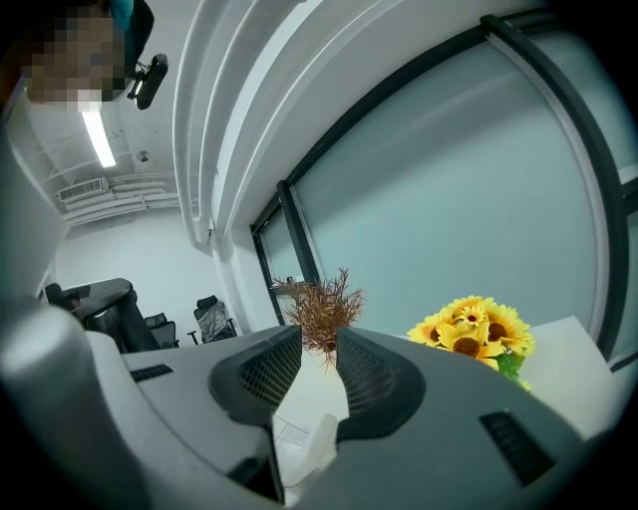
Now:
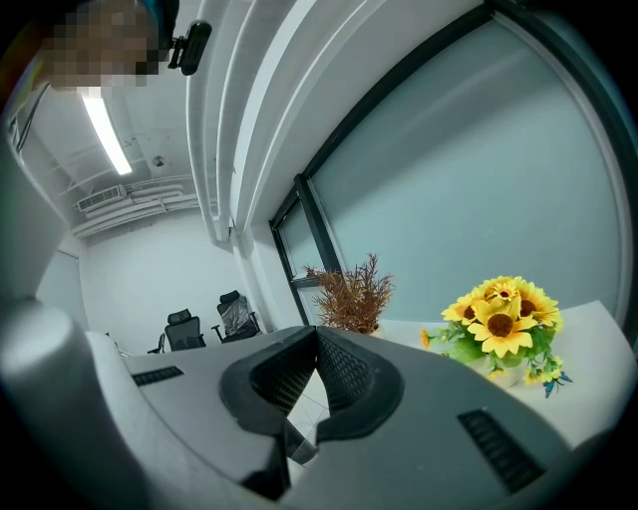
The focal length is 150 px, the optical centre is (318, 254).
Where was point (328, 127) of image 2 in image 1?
[313, 136]
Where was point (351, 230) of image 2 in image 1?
[331, 240]
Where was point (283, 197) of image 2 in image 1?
[265, 203]
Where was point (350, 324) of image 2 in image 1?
[320, 338]
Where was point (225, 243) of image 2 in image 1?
[205, 246]
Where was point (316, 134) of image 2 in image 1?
[301, 143]
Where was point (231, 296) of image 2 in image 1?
[209, 301]
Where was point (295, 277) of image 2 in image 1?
[274, 284]
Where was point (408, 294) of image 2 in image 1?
[384, 305]
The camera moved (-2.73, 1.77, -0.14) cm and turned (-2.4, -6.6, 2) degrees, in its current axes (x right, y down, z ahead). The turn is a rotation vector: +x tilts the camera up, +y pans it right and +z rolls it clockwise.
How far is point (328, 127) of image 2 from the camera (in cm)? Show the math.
In image 1: (313, 136)
Lens distortion: too large to triangulate
Depth by eye ≈ 73.6 cm
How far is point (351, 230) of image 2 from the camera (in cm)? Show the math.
In image 1: (331, 240)
Lens distortion: small
Corrected for the turn = (331, 240) rotated by (2.4, 6.6, -2) degrees = (348, 233)
Disparity in x = 348 - 351 = -3 px, too small to triangulate
Depth by eye ≈ 98.7 cm
